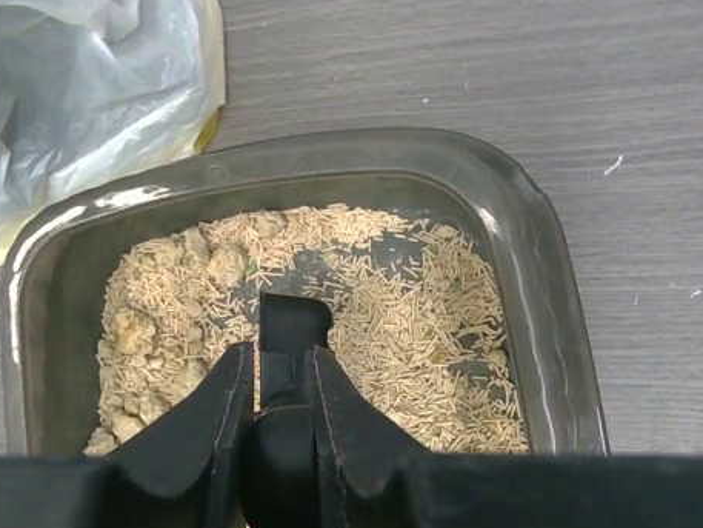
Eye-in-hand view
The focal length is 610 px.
Input: Find the difference in distance from the camera, the box at column 559, row 314 versus the scoop handle at column 294, row 320.
A. 0.078 meters
B. 0.039 meters
Output: B
Input: camera to the surface at column 325, row 367 distance pls
A. 0.067 meters
B. 0.125 meters
Output: B
Input: Report the depth value at the surface at column 282, row 490.
A. 0.162 meters
B. 0.098 meters
Output: B
Input: Need to know if the surface at column 689, row 333 is further from the camera than the surface at column 333, row 59.
A. No
B. Yes
Output: A
